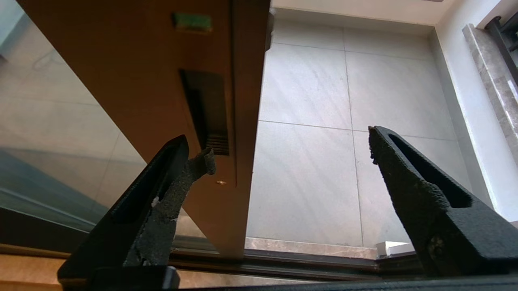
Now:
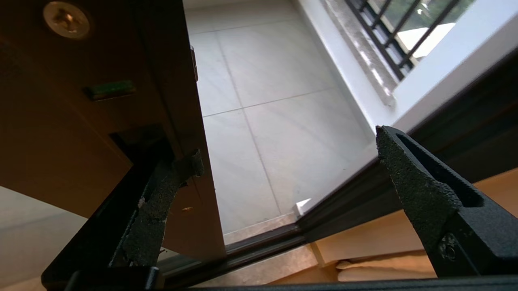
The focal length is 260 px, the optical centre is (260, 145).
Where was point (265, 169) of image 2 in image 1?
[359, 196]
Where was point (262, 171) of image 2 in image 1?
[356, 197]
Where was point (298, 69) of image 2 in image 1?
[418, 110]
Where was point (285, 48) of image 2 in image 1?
[410, 85]
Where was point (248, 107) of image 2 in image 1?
[358, 131]
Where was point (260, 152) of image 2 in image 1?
[358, 178]
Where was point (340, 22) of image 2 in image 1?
[490, 75]
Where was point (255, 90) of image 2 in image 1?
[369, 117]
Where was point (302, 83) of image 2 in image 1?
[419, 124]
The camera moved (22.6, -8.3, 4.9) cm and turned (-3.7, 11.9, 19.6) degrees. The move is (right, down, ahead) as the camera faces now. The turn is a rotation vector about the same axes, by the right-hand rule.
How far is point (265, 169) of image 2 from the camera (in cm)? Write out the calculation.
In image 1: (359, 196)
Lens distortion: small
Without the rotation = (359, 196) rotated by (3.7, -11.9, -19.6) degrees = (309, 152)
Parallax in x = 309 - 265 = 44 px
Pixels from centre = 309 - 260 = 49 px
Depth = (focal length * move right - pixels from centre * move ahead) / parallax = (260 * 22.6 - 49 * 4.9) / 44 = (5876 - 240.1) / 44 = 5635.9 / 44 = 128.1 cm
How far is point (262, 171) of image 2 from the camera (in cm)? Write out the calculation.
In image 1: (356, 197)
Lens distortion: small
Without the rotation = (356, 197) rotated by (3.7, -11.9, -19.6) degrees = (307, 154)
Parallax in x = 307 - 262 = 45 px
Pixels from centre = 307 - 260 = 47 px
Depth = (focal length * move right - pixels from centre * move ahead) / parallax = (260 * 22.6 - 47 * 4.9) / 45 = (5876 - 230.3) / 45 = 5645.7 / 45 = 125.5 cm
